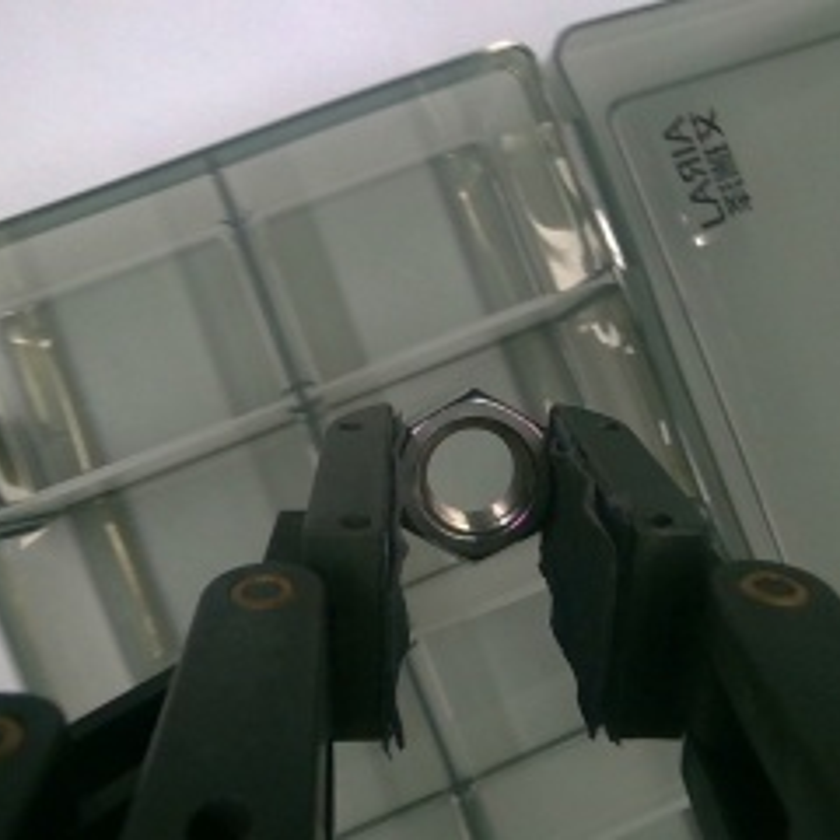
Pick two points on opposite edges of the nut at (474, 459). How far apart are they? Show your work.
Actual size ≈ 2.1 cm
Opposite edges: (474, 393), (474, 558)
Size in pixels = 558 − 393 = 165 px
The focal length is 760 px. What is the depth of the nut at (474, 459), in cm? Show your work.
Depth = focal length × actual size / size in pixels = 760 × 2.1 / 165 = 9.7 cm
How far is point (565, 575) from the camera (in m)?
0.093
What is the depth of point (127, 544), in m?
0.177
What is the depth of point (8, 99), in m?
0.177
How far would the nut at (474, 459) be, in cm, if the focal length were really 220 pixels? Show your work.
Depth = focal length × actual size / size in pixels = 220 × 2.1 / 165 = 2.8 cm
